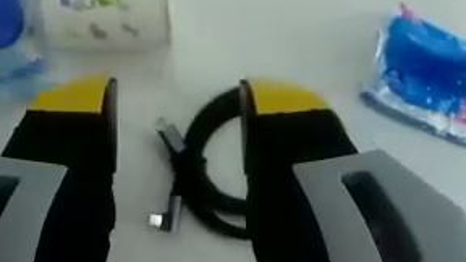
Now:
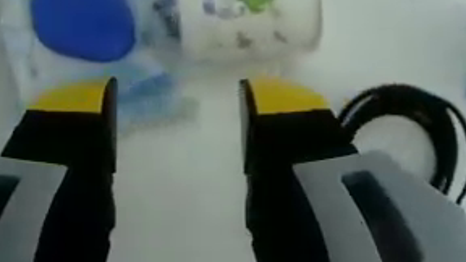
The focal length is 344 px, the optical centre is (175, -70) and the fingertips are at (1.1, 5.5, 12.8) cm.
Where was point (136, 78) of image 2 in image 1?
[17, 64]
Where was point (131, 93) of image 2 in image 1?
[10, 76]
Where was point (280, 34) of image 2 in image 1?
[129, 26]
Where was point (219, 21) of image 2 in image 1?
[73, 13]
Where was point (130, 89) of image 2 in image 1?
[12, 74]
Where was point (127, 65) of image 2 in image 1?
[12, 52]
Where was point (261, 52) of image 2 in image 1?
[116, 42]
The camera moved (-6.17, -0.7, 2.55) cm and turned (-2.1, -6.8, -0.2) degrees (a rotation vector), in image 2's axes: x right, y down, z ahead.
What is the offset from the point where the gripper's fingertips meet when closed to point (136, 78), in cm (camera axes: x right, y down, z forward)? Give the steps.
Same point in image 1: (17, 64)
Lens distortion: too large to triangulate
Depth by eye ~ 20.0 cm
Right of the camera ~ -2.5 cm
Down from the camera ~ 9.3 cm
Offset = (right, down, depth) - fingertips = (-2.5, 9.3, 20.0) - (1.1, 5.5, 12.8) = (-3.6, 3.8, 7.2) cm
Would closing now pinch that exact spot? no
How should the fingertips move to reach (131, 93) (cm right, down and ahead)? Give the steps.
Same point in image 1: (10, 76)
Lens distortion: too large to triangulate
Depth by eye ~ 18.9 cm
Right of the camera ~ -2.7 cm
Down from the camera ~ 9.8 cm
Offset = (right, down, depth) - fingertips = (-2.7, 9.8, 18.9) - (1.1, 5.5, 12.8) = (-3.8, 4.3, 6.1) cm
Would closing now pinch that exact spot? no
